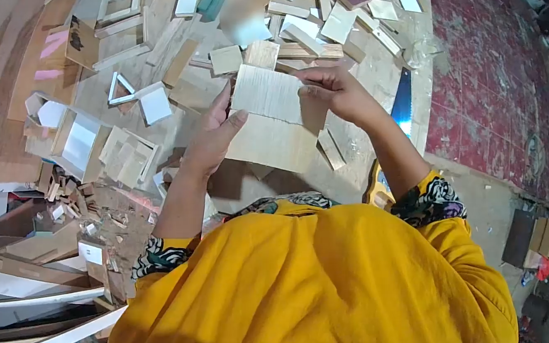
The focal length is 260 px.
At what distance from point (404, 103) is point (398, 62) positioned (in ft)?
0.372

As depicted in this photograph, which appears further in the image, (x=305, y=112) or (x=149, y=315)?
(x=305, y=112)

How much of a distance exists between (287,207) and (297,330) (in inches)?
9.42

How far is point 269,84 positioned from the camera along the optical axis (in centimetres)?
33.9

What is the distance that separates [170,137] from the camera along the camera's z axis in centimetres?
54.7

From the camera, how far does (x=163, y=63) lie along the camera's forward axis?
21.13 inches

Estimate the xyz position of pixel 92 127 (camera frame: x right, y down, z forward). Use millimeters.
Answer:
(-455, -118, 519)

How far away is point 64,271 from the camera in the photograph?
3.511ft

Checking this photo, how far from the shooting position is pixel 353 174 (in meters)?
0.585

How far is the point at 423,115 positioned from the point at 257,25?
48.9 cm

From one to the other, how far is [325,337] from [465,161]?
162.2 centimetres

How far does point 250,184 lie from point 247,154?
21.0 cm

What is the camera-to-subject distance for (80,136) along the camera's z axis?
513 mm

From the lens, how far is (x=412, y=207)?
0.344 m

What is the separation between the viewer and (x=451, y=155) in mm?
1249

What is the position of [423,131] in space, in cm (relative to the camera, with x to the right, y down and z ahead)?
(40.5, -11.2, 60.2)

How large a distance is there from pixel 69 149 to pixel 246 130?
51.3cm

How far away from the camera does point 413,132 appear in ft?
1.949

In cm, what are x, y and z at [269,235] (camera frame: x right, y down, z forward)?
(-0.5, 7.3, 28.6)
